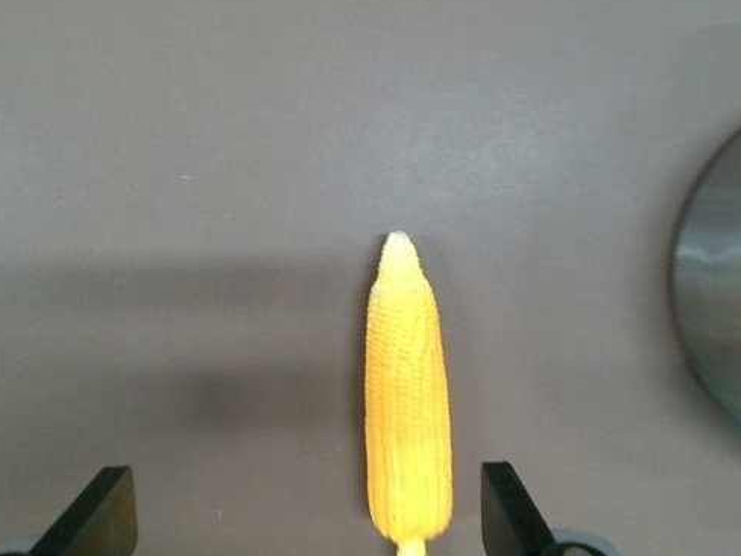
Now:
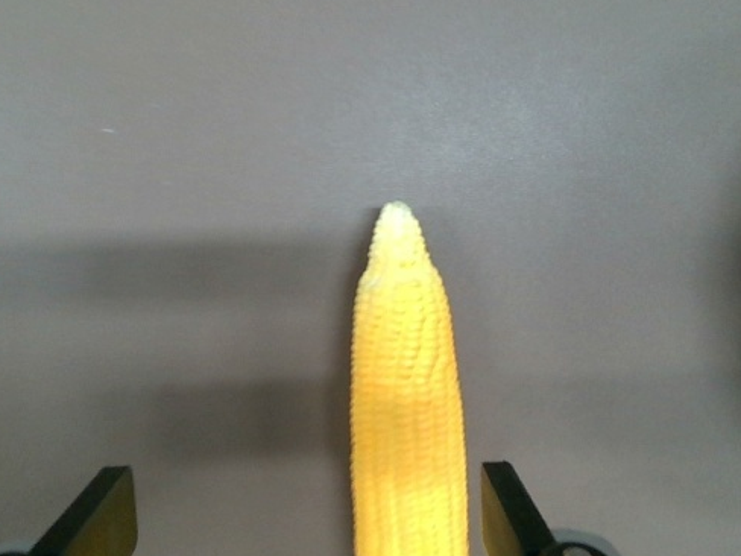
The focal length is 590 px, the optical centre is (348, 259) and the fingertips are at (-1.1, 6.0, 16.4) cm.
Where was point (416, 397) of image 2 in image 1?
[412, 373]
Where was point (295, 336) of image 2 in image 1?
[322, 330]
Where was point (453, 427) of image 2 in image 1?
[440, 397]
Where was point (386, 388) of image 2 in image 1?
[390, 366]
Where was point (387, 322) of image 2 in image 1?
[391, 319]
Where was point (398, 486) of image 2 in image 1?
[399, 440]
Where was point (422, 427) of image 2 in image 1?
[416, 396]
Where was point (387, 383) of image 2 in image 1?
[391, 363]
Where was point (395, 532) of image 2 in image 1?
[396, 474]
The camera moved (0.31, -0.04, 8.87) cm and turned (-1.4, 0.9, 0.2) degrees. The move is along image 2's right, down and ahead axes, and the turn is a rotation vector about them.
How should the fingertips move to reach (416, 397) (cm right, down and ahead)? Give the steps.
In image 1: (412, 373)
Lens distortion: small
With the camera's turn undone = (412, 373) rotated by (1.4, -0.9, -0.2) degrees = (403, 358)
Parallax in y = 358 - 397 = -39 px
Pixels from centre = 358 - 259 = 99 px
Depth = (focal length * move down - pixels from centre * move ahead) / parallax = (590 * (-0.04) - 99 * 8.87) / (-39) = (-23.6 - 878.13) / (-39) = -901.73 / (-39) = 23.1 cm
Right of the camera = (x - centre x) * depth / focal length = (416 - 348) * 23.1 / 590 = 2.7 cm
Down from the camera = (y - centre y) * depth / focal length = (397 - 259) * 23.1 / 590 = 5.4 cm
From the fingertips = (right, down, depth) - fingertips = (2.7, 5.4, 23.1) - (-1.1, 6.0, 16.4) = (3.8, -0.6, 6.7) cm
Is that point where the fingertips would close? no
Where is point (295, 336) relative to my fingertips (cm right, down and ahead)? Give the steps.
In image 1: (322, 330)
Lens distortion: small
With the camera's turn undone = (322, 330) rotated by (1.4, -0.9, -0.2) degrees = (313, 316)
Parallax in y = 316 - 336 = -20 px
Pixels from centre = 316 - 259 = 57 px
Depth = (focal length * move down - pixels from centre * move ahead) / parallax = (590 * (-0.04) - 57 * 8.87) / (-20) = (-23.6 - 505.59) / (-20) = -529.19 / (-20) = 26.5 cm
Right of the camera = (x - centre x) * depth / focal length = (295 - 348) * 26.5 / 590 = -2.4 cm
Down from the camera = (y - centre y) * depth / focal length = (336 - 259) * 26.5 / 590 = 3.5 cm
From the fingertips = (right, down, depth) - fingertips = (-2.4, 3.5, 26.5) - (-1.1, 6.0, 16.4) = (-1.3, -2.5, 10.1) cm
Is that point where the fingertips would close? no
